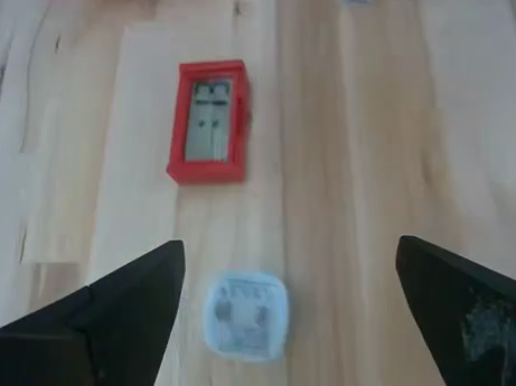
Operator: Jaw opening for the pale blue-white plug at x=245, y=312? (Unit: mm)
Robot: Approximately 30 millimetres.
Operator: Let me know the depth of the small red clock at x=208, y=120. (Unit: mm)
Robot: Roughly 182 millimetres.
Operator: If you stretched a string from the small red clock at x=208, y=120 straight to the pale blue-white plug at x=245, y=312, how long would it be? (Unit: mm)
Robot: Around 97 millimetres.
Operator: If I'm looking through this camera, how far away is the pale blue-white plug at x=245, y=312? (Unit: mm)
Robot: Close to 128 millimetres.
